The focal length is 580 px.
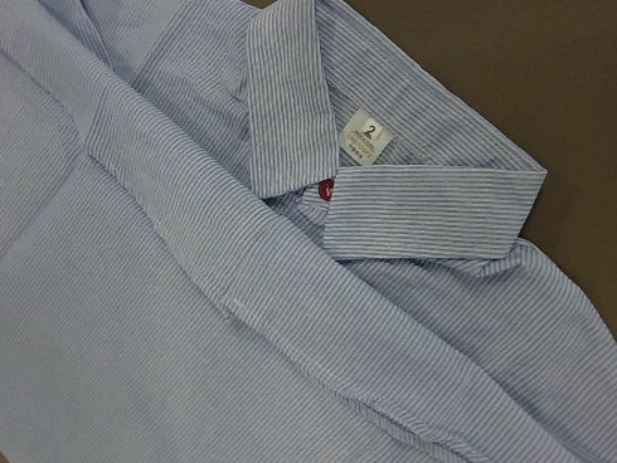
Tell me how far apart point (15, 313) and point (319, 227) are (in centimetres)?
23.6

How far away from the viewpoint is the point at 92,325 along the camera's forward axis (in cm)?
38.8

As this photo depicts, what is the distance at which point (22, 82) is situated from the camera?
393mm

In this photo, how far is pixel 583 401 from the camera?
0.27m

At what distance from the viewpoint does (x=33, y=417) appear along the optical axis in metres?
0.41

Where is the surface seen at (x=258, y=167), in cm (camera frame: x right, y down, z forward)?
(-2.8, -3.6, 33.0)

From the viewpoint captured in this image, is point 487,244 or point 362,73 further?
point 362,73

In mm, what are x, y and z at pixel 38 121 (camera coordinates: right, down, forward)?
(-181, -74, 391)

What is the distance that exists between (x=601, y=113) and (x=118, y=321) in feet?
1.00

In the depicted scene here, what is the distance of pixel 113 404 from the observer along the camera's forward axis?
15.13 inches

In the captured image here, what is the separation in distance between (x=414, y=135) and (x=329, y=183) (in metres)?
0.05

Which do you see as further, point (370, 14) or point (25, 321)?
point (25, 321)

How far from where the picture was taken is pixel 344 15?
31.3cm

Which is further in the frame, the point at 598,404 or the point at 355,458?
the point at 355,458

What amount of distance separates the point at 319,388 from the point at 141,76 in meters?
0.21

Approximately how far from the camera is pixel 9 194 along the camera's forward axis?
0.41 m

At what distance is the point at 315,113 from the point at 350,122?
2.0 cm

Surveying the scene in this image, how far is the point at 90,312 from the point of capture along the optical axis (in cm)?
38.8

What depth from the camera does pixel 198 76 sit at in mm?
340

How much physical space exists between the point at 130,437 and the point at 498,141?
0.29 meters

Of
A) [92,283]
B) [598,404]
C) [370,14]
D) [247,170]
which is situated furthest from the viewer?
[92,283]

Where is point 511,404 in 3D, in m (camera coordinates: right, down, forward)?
(0.093, 0.079, 0.268)

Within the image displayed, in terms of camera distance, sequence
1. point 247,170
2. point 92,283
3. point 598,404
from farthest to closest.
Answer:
point 92,283
point 247,170
point 598,404
